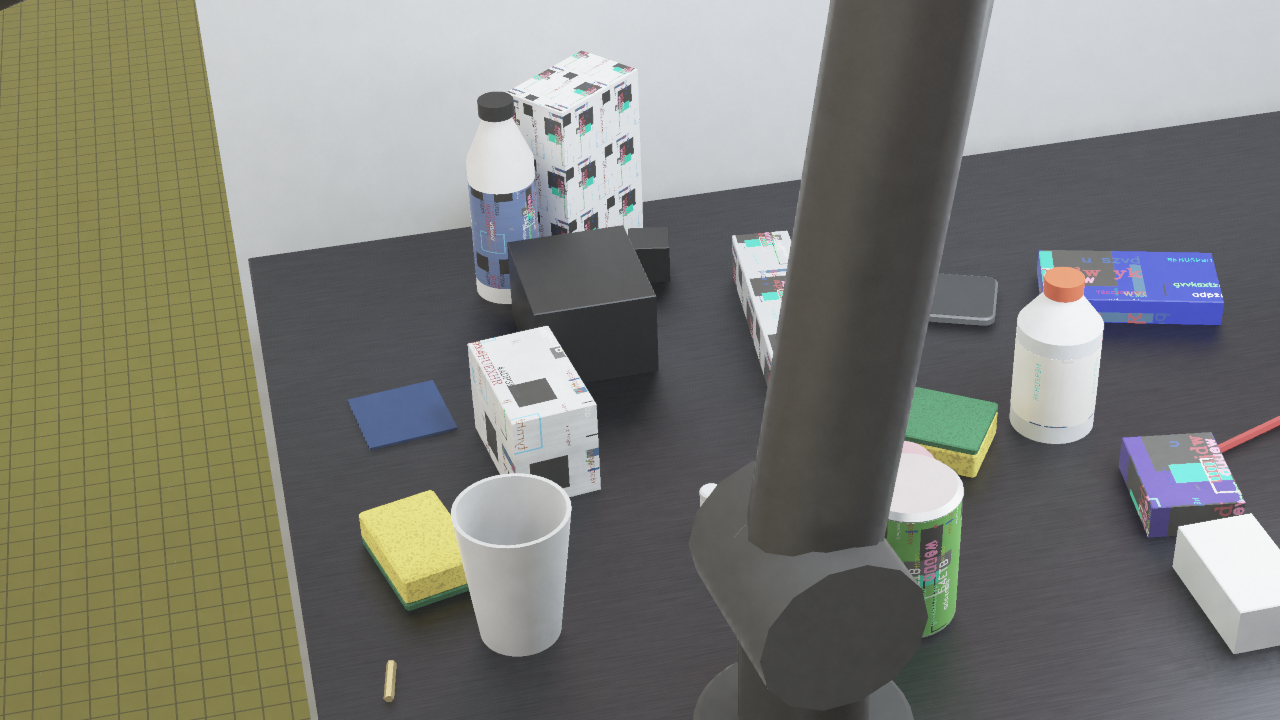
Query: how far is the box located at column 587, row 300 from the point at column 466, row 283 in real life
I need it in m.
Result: Taking depth into account, the point at column 466, row 283 and the box located at column 587, row 300 are 0.20 m apart.
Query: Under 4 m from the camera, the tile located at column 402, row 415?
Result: Yes
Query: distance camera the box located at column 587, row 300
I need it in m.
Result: Seen from the camera, the box located at column 587, row 300 lies at a depth of 1.69 m.
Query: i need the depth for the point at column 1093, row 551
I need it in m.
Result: Seen from the camera, the point at column 1093, row 551 lies at a depth of 1.53 m.
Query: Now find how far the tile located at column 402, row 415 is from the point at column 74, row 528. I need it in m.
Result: The direct distance between the point at column 74, row 528 and the tile located at column 402, row 415 works out to 1.56 m.
